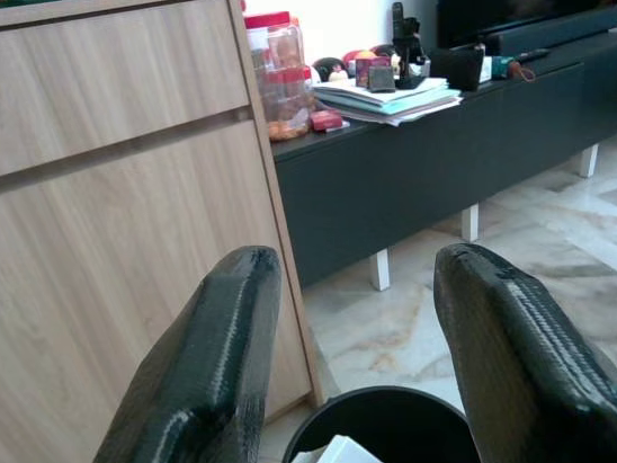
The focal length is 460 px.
Operator: Tell me which of the spot at pixel (x=95, y=89) and the spot at pixel (x=338, y=62) sits nearer to the lens.
Robot: The closer one is the spot at pixel (x=95, y=89).
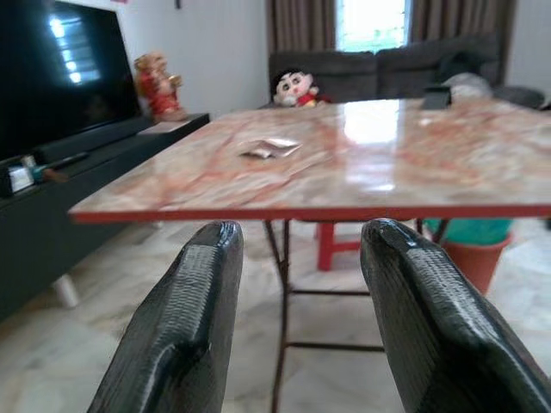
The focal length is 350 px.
Operator: Tell me which of the spot at pixel (x=379, y=290) and the spot at pixel (x=494, y=118) sits nearer to the lens.
Robot: The closer one is the spot at pixel (x=379, y=290).
